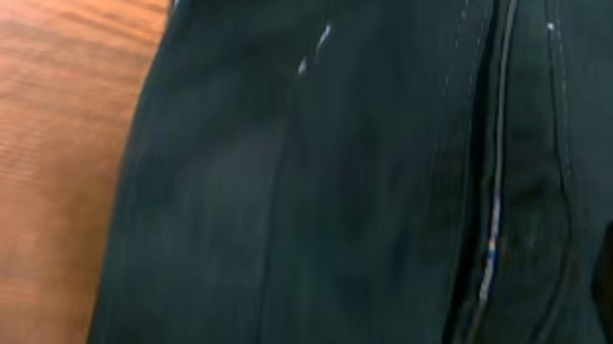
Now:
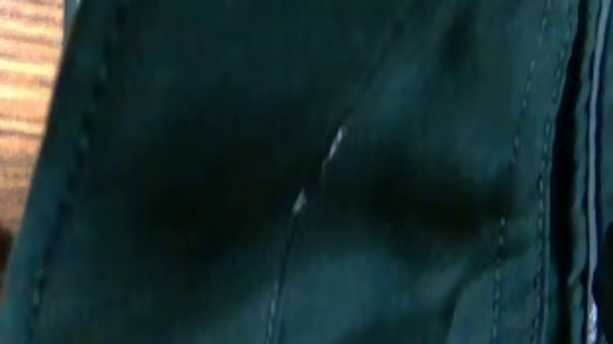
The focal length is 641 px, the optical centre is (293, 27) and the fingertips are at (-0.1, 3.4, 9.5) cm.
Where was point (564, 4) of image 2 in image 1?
out of view
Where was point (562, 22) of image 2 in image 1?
[481, 5]
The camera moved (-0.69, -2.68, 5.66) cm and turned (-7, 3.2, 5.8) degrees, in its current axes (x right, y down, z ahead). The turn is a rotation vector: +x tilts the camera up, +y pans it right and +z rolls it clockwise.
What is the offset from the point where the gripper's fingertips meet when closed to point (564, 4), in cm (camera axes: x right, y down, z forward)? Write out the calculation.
In image 1: out of view, so can't triangulate
Depth ≈ 12.2 cm
Right of the camera = (x - centre x) × depth / focal length = (564 - 293) × 12.2 / 641 = 5.2 cm
Down from the camera = (y - centre y) × depth / focal length = (4 - 27) × 12.2 / 641 = -0.4 cm
From the fingertips = (right, down, depth) - fingertips = (5.2, -0.4, 12.2) - (-0.1, 3.4, 9.5) = (5.3, -3.8, 2.7) cm
If I closed now, would that point be between the fingertips? no
